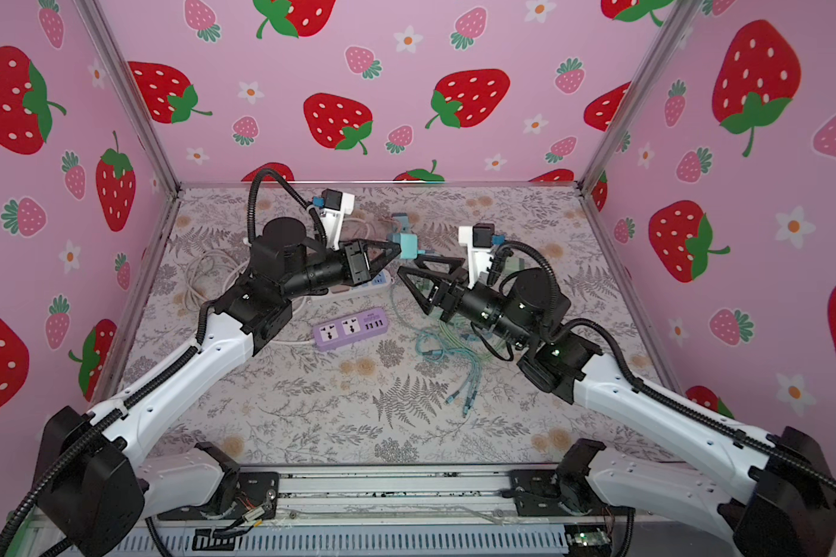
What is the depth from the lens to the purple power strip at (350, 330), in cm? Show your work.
Real span ≈ 16.6 cm
Opposite edges: (313, 340), (388, 319)
Span in the image = √((388 - 313)² + (340 - 319)²) = 78 px
Focal length ≈ 430 px
Distance = focal length × real span / span in the image = 430 × 16.6 / 78 = 91.5 cm
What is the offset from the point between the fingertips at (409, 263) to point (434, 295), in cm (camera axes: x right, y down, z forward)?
2.9, 4.2, -6.2
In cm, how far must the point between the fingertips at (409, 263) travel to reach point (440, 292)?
9.2
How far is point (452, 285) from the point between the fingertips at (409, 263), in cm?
10.4
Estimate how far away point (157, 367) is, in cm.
47.4
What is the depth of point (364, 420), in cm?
84.4
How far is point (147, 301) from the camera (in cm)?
101.0
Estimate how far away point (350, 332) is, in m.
0.928
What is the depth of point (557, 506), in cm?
73.3
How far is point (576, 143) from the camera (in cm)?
117.8
